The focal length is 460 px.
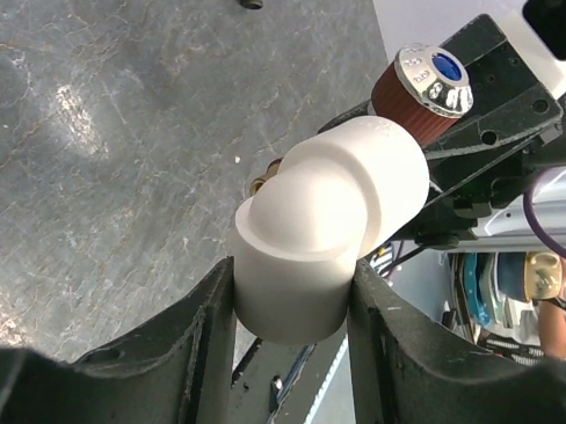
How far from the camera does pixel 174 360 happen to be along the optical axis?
68 mm

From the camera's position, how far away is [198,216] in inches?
14.70

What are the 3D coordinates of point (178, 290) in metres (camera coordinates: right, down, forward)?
(-0.080, 0.059, 0.350)

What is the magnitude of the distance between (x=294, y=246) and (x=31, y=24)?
0.25 metres

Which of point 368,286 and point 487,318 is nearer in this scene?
point 368,286

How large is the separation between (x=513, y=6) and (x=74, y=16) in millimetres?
654

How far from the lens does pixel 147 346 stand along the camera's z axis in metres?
0.07

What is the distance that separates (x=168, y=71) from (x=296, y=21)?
8.87 inches

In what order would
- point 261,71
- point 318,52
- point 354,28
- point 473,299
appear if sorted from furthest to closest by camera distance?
1. point 473,299
2. point 354,28
3. point 318,52
4. point 261,71

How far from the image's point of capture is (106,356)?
69mm

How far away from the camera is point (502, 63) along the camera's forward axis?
0.805ft

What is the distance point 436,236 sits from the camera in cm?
55.6

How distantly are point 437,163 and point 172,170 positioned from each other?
0.20 metres

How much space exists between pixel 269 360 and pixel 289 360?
1.27 inches

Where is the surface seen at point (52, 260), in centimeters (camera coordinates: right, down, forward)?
(-13.6, 2.8, 27.2)

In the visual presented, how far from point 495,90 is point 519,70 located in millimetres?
16

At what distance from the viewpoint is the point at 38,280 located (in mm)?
265

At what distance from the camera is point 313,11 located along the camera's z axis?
558 millimetres

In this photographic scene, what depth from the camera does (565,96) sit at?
0.30m

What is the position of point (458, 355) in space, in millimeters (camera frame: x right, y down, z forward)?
(26, 21, 66)

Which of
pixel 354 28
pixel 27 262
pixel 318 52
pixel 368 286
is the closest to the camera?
pixel 368 286

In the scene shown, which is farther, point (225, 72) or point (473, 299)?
point (473, 299)

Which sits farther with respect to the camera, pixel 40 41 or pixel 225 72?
pixel 225 72
